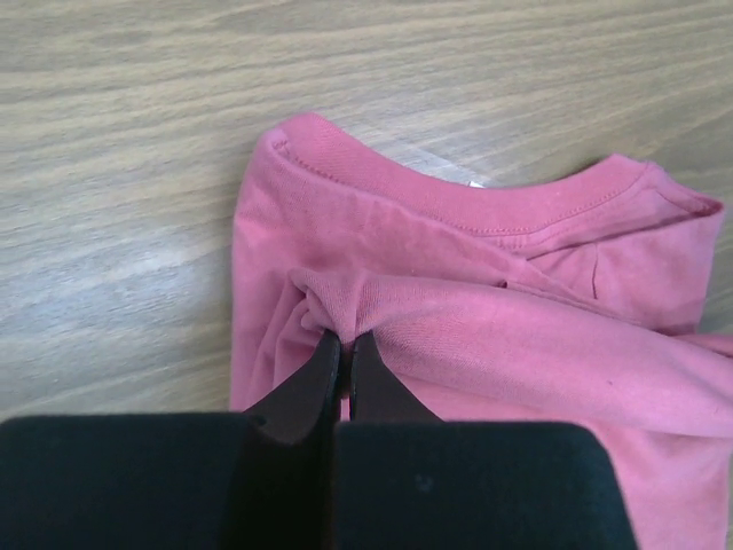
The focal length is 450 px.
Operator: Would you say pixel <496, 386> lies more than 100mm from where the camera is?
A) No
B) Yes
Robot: B
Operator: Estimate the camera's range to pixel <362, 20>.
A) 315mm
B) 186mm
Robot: B
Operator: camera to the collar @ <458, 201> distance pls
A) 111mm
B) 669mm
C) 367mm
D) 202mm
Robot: D
